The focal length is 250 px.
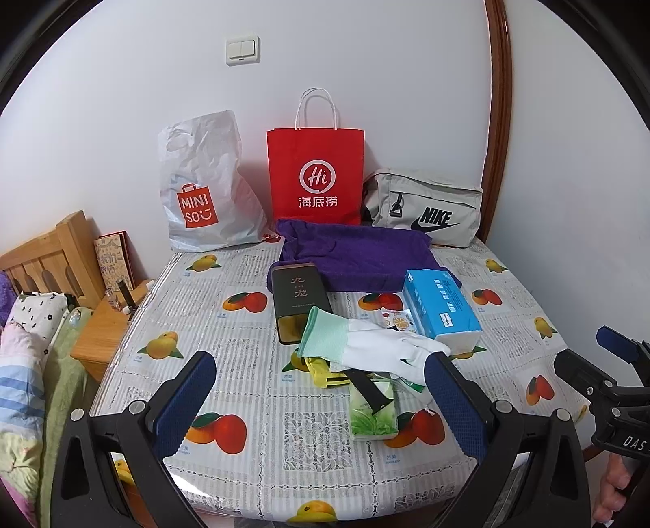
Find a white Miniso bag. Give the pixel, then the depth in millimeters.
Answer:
(203, 191), 459 millimeters

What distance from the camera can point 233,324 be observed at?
39.8 centimetres

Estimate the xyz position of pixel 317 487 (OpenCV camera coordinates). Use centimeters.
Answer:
(-0.3, 22.3, 20.3)

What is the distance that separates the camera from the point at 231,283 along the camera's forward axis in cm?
48.4

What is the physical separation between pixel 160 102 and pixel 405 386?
88.5 cm

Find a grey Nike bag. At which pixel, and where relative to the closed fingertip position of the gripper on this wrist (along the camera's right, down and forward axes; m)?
[427,213], offset (0.275, -0.214, 0.457)

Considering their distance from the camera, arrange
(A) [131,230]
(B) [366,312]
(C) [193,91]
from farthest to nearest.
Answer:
1. (A) [131,230]
2. (C) [193,91]
3. (B) [366,312]

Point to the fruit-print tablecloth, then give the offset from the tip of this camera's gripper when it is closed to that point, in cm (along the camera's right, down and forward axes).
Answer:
[227,353], offset (-14.2, 7.4, 22.0)

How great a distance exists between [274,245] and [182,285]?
0.24 m

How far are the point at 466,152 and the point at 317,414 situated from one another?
33.82 inches

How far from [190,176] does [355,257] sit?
0.40 meters

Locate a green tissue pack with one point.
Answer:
[372,410]

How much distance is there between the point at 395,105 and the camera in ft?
1.84

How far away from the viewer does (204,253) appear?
57.1 cm

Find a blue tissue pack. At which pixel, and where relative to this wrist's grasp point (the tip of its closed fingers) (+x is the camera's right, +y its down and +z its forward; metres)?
[441, 308], offset (0.185, 0.005, 0.220)

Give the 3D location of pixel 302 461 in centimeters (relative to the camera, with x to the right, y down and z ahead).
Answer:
(-2.1, 20.2, 22.9)

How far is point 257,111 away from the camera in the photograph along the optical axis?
538 mm

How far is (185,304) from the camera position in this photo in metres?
0.43

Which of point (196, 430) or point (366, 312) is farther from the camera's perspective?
point (366, 312)

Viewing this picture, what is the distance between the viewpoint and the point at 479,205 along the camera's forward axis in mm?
602

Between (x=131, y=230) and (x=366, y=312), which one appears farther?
(x=131, y=230)

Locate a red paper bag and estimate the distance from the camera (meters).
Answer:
[316,174], 0.555 meters

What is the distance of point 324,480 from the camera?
0.21 m
